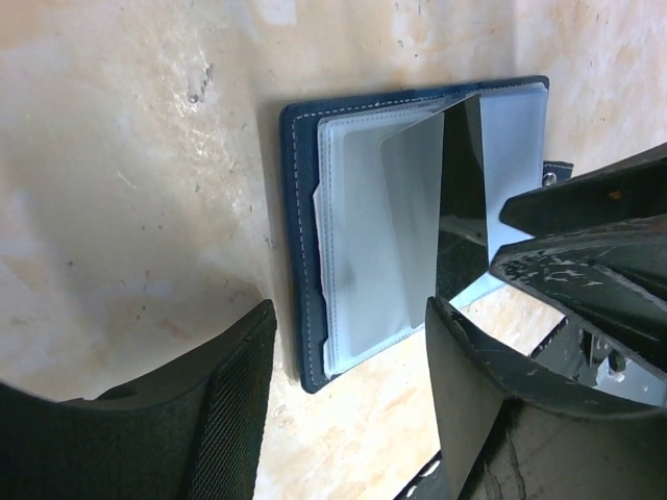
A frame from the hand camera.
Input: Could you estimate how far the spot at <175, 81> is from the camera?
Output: 0.115m
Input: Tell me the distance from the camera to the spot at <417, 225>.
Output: 0.176m
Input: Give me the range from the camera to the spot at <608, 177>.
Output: 0.175m
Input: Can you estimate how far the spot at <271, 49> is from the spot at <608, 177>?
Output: 0.139m
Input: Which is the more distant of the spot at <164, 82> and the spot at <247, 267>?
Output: The spot at <247, 267>
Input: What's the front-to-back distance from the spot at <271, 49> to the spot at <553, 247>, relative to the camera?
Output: 0.027m
